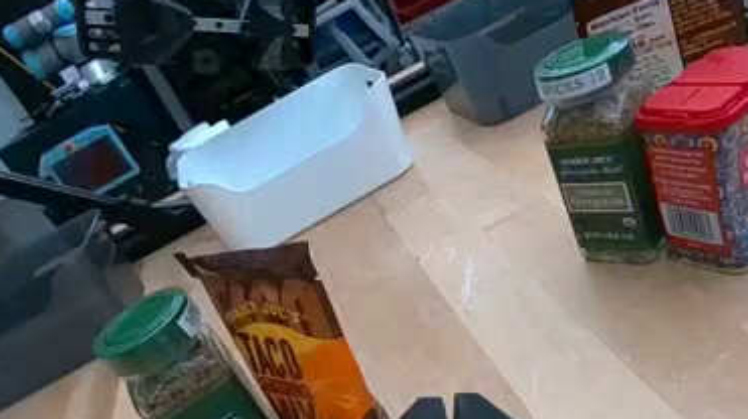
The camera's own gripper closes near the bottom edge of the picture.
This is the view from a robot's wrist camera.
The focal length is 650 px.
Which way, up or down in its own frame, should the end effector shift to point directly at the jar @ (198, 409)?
down
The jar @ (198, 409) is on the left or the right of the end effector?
left
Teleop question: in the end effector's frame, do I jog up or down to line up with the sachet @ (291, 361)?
down
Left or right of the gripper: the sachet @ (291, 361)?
left
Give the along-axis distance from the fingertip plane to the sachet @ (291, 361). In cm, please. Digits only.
13.7
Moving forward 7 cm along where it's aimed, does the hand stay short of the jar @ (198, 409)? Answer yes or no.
yes
